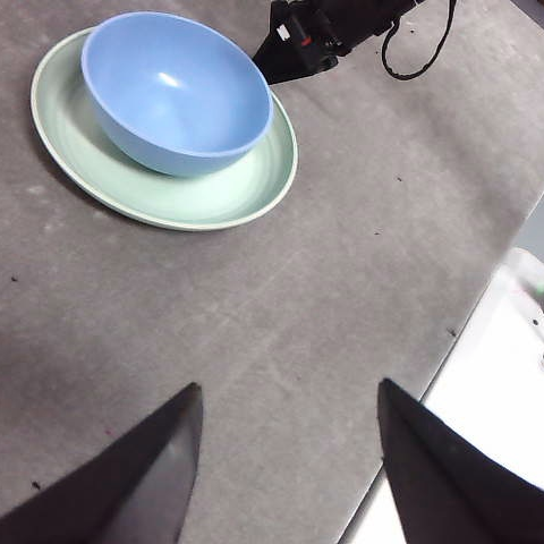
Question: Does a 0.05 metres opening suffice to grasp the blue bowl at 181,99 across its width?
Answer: no

